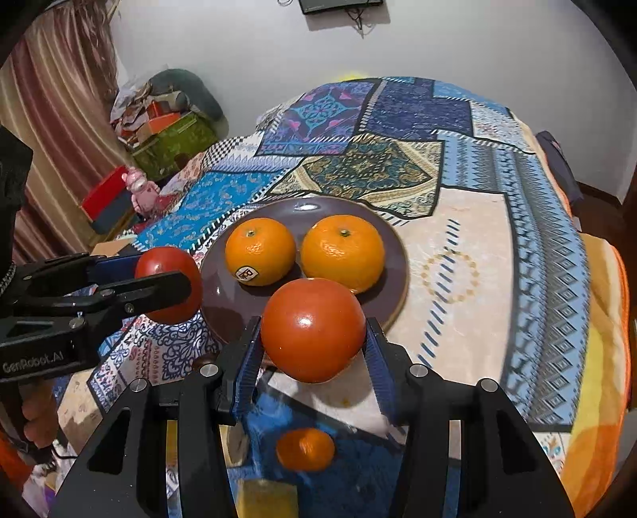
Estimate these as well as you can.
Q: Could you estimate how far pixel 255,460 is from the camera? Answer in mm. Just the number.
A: 127
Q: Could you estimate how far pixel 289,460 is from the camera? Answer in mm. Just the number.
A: 109
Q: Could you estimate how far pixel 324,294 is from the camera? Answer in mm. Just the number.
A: 101
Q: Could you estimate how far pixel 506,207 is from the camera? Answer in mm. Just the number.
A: 210
